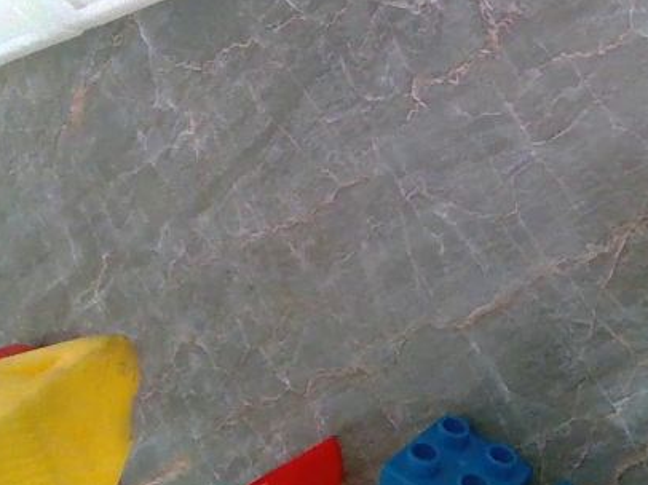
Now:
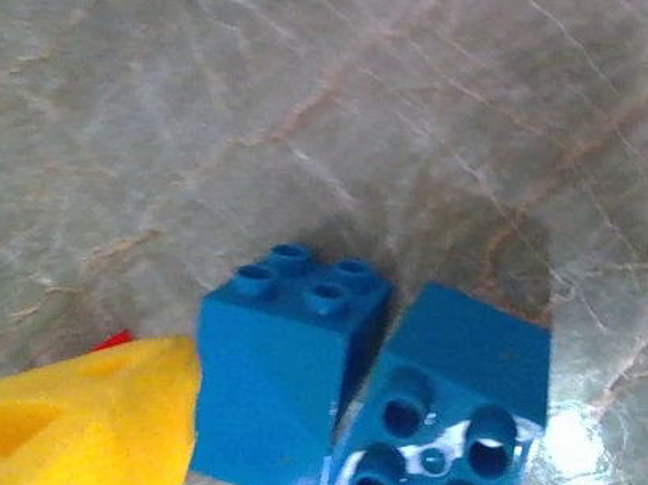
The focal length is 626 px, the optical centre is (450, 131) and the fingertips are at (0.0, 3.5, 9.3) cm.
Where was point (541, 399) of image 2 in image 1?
out of view
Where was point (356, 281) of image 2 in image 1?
[500, 471]
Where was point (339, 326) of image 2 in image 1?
out of view
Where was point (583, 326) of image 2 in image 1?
out of view
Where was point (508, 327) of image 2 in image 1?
out of view
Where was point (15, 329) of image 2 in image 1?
[263, 408]
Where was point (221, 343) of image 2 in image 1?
out of view
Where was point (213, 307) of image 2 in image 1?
[389, 473]
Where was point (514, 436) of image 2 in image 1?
out of view
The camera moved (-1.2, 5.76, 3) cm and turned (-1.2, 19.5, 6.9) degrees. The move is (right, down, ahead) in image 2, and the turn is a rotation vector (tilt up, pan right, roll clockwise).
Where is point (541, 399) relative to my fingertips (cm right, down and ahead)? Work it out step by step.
In image 1: out of view, so can't triangulate
Estimated depth ≈ 11.4 cm
Right of the camera = (x - centre x) × depth / focal length = (541 - 450) × 11.4 / 626 = 1.7 cm
Down from the camera = (y - centre y) × depth / focal length = (399 - 131) × 11.4 / 626 = 4.9 cm
From the fingertips = (right, down, depth) - fingertips = (1.7, 4.9, 11.4) - (0.0, 3.5, 9.3) = (1.7, 1.4, 2.1) cm
Would closing now pinch that exact spot? no
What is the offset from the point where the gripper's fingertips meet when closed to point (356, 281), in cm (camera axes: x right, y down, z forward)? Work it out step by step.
In image 1: (500, 471)
Lens distortion: small
With the camera's turn undone = (500, 471) rotated by (1.2, -19.5, -6.9) degrees = (325, 465)
Parallax in y = 465 - 281 = 184 px
Pixels from centre = 465 - 131 = 334 px
Depth = (focal length × move down - pixels from centre × move ahead) / parallax = (626 × 5.76 - 334 × 3) / 184 = (3605.76 - 1002) / 184 = 2603.76 / 184 = 14.2 cm
Right of the camera = (x - centre x) × depth / focal length = (356 - 450) × 14.2 / 626 = -2.1 cm
Down from the camera = (y - centre y) × depth / focal length = (281 - 131) × 14.2 / 626 = 3.4 cm
From the fingertips = (right, down, depth) - fingertips = (-2.1, 3.4, 14.2) - (0.0, 3.5, 9.3) = (-2.1, -0.1, 4.9) cm
Would closing now pinch that exact spot? no
